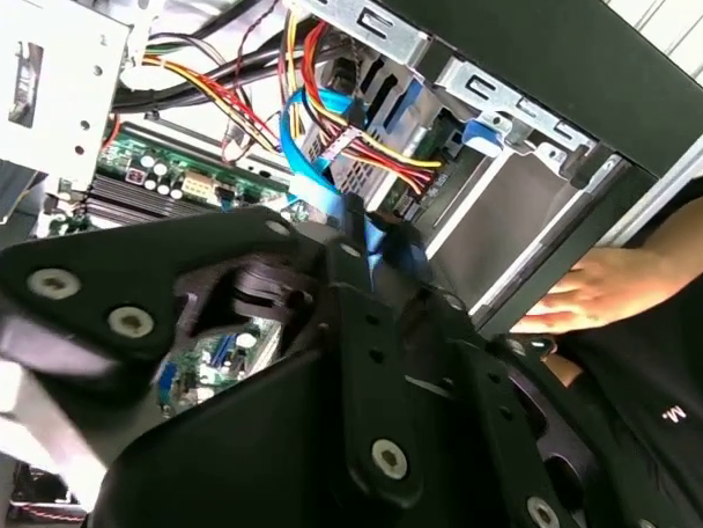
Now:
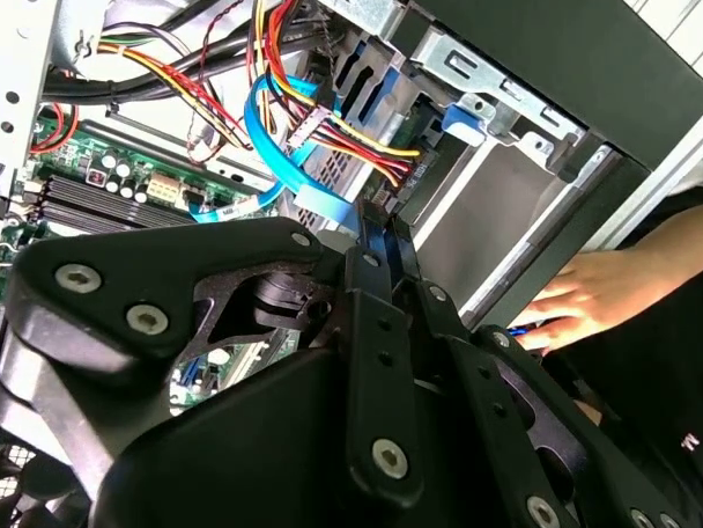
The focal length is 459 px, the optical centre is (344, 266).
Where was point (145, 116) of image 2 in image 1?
[180, 118]
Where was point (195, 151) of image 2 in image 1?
[227, 150]
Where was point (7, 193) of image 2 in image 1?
[55, 192]
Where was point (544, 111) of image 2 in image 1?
[557, 126]
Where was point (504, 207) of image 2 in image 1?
[520, 207]
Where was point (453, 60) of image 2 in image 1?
[474, 84]
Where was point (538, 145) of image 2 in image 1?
[552, 154]
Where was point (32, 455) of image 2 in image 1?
hidden
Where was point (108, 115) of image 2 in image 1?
[146, 117]
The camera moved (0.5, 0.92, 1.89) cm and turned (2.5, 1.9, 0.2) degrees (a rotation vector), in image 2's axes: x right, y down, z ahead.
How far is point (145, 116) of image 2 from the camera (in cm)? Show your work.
In image 1: (180, 118)
Lens distortion: small
With the camera's turn undone = (180, 118) rotated by (-2.5, -1.9, -0.2) degrees = (164, 139)
Parallax in y = 139 − 116 = 23 px
Pixels from centre = 139 − 266 = -127 px
Depth = (focal length × move down − pixels from centre × move ahead) / parallax = (459 × 0.92 − (-127) × 1.89) / 23 = (422.28 − (-240.03)) / 23 = 662.31 / 23 = 28.8 cm
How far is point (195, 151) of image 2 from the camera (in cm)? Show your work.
In image 1: (227, 150)
Lens distortion: small
With the camera's turn undone = (227, 150) rotated by (-2.5, -1.9, -0.2) degrees = (212, 171)
Parallax in y = 171 − 151 = 20 px
Pixels from centre = 171 − 266 = -95 px
Depth = (focal length × move down − pixels from centre × move ahead) / parallax = (459 × 0.92 − (-95) × 1.89) / 20 = (422.28 − (-179.55)) / 20 = 601.83 / 20 = 30.1 cm
